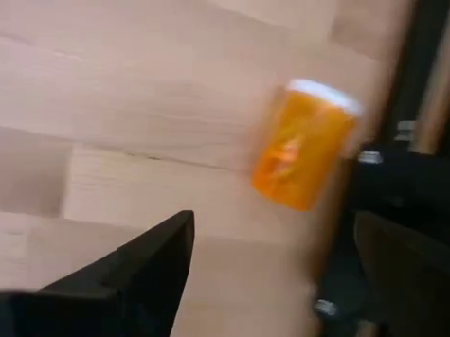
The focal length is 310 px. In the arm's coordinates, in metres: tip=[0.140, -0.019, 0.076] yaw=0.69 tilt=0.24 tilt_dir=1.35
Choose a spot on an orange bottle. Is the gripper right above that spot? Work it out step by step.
Orange bottle: pixel (302, 143)
Where the gripper would land: (242, 168)
Offset right in the picture ≈ 0.029 m
Offset up in the picture ≈ 0.020 m
Picture right, in the arm's axes = (cos(yaw), sin(yaw)) = (cos(0.69), sin(0.69)) = (0.771, 0.637)
Picture up, in the arm's axes = (-sin(yaw), cos(yaw)) = (-0.637, 0.771)
Move = offset right · picture right + offset up · picture up = 0.029 · (0.771, 0.637) + 0.020 · (-0.637, 0.771) = (0.010, 0.034) m
New position = tip + move = (0.140, -0.019) + (0.010, 0.034) = (0.150, 0.015) m
Distance to move = √(0.010² + 0.034²) = 0.035 m
Lined up (within 0.02 m)? 0.035 ≥ 0.02, so no
